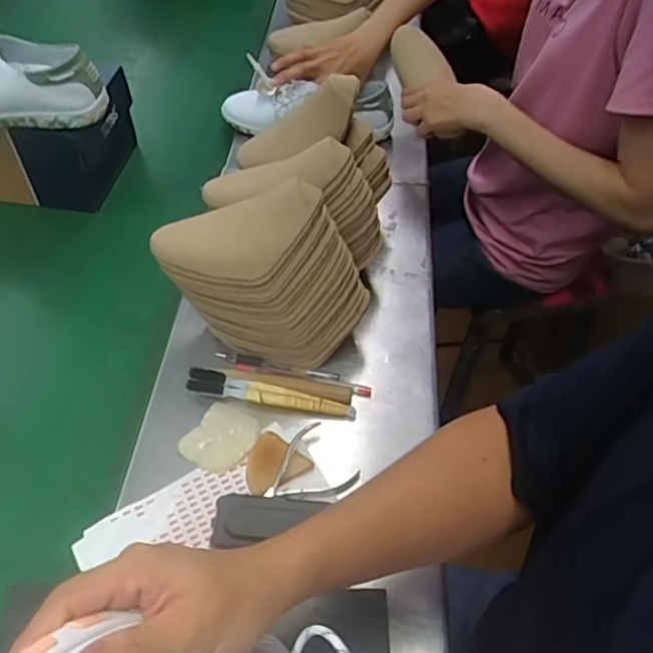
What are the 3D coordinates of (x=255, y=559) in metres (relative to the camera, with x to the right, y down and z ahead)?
(-0.038, 0.125, 0.319)

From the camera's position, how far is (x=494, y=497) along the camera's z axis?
1.285 feet

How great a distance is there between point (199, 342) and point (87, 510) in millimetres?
202

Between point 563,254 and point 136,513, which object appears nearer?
point 136,513

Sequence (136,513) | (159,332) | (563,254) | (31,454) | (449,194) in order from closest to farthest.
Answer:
(136,513)
(31,454)
(159,332)
(563,254)
(449,194)

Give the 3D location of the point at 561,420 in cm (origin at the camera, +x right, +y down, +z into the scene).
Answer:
(13.8, 5.5, 35.0)

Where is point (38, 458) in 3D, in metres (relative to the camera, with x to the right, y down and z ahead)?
(-0.281, 0.129, 0.581)

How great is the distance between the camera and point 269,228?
20.70 inches

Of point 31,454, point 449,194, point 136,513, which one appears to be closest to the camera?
point 136,513

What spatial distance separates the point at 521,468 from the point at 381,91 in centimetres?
63.0

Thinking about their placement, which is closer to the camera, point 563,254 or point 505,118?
point 505,118

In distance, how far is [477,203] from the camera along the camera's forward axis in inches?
36.54

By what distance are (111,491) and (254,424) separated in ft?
0.48

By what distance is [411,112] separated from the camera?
2.550 feet

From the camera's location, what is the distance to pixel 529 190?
0.82 m

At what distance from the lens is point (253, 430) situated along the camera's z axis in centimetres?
58.1

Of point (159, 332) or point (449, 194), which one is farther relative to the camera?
point (449, 194)

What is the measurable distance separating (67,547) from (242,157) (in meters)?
0.46

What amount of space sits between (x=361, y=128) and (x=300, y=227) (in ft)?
0.81

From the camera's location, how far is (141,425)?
60.1cm

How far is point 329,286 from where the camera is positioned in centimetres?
57.4

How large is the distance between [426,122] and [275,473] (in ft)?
1.59

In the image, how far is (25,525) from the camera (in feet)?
1.76
